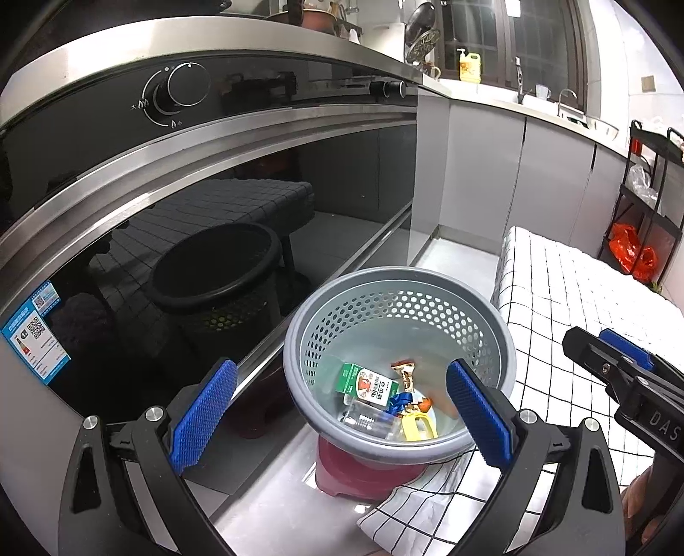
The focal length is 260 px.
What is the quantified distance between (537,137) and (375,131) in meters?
0.877

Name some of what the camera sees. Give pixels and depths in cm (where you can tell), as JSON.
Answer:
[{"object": "dark red stool", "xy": [363, 479], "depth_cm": 35.6}, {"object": "blue scrap", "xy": [397, 402], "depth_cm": 42.8}, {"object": "black glass oven door", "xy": [179, 239]}]

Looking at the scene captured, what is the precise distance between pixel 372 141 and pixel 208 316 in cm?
42.3

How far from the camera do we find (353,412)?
1.328ft

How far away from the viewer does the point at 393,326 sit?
1.401ft

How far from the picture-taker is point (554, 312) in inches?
12.33

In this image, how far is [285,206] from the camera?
331 millimetres

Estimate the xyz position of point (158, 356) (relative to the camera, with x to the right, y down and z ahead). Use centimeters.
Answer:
(-21.0, 7.9, 23.7)

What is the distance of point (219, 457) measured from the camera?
34.2cm

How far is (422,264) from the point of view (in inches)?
45.46

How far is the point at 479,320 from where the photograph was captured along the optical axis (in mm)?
316

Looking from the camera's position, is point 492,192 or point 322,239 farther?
point 492,192

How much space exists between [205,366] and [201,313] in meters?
0.078

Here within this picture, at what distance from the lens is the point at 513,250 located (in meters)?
0.451

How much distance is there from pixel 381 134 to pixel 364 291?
0.338m

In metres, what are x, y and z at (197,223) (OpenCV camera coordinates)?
(-0.148, -0.064, 0.233)

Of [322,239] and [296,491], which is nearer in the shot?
[322,239]

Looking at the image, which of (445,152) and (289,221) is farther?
(445,152)
